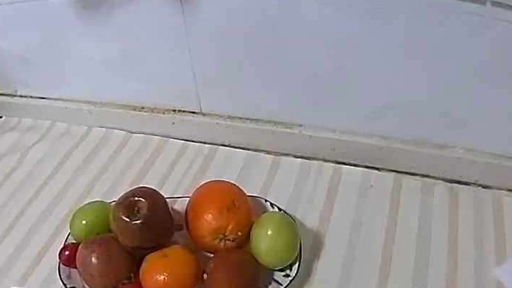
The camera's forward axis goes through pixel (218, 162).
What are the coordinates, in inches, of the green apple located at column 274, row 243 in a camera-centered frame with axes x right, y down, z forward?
2.2, 2.9, 17.2
